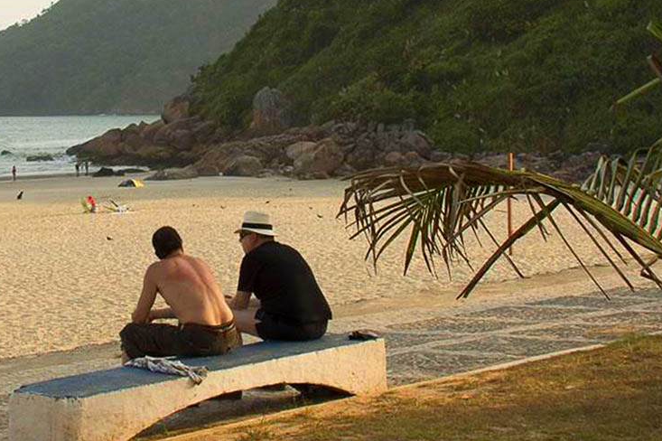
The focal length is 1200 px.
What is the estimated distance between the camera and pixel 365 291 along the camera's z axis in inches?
495

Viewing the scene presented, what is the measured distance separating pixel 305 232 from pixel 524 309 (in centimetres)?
895

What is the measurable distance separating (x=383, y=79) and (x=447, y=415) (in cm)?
3698

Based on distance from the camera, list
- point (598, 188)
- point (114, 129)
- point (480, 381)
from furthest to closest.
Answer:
point (114, 129)
point (480, 381)
point (598, 188)

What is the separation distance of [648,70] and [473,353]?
2788cm

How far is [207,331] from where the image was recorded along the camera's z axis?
21.4 ft

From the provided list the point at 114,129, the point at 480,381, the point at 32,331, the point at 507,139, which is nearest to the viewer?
the point at 480,381

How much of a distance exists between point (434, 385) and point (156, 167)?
1597 inches

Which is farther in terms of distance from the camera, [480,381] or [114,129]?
[114,129]

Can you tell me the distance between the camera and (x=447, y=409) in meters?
6.41

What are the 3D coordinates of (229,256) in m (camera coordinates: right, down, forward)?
(-1.37, 0.48, 16.34)

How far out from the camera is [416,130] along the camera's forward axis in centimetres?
3908

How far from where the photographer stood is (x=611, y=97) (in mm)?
35684

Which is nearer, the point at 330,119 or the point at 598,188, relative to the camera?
the point at 598,188

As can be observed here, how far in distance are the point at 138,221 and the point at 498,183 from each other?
19.2 metres

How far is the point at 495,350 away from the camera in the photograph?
8.61 metres

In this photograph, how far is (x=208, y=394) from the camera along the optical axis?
20.2 ft

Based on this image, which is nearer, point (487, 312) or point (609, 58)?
point (487, 312)

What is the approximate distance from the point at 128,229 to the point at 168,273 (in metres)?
14.5

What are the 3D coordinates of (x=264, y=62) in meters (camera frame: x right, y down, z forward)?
(-2.87, -6.76, 51.28)

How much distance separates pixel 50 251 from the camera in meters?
17.5

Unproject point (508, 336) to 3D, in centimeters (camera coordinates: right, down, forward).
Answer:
(135, 88, 917)

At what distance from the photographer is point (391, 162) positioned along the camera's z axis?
35120 mm
